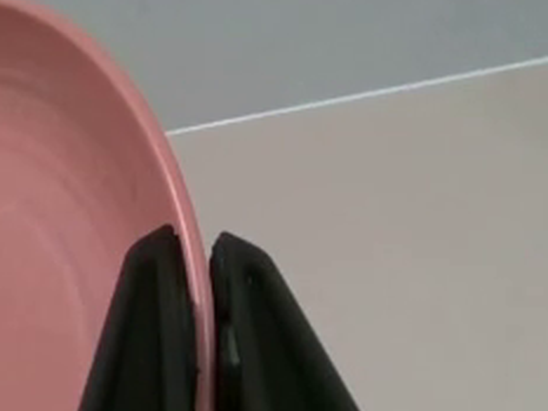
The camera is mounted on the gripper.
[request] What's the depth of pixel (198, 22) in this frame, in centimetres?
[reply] 71.1 centimetres
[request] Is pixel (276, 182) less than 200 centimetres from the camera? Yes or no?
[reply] Yes
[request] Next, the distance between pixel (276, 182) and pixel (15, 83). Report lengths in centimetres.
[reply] 51.0 centimetres
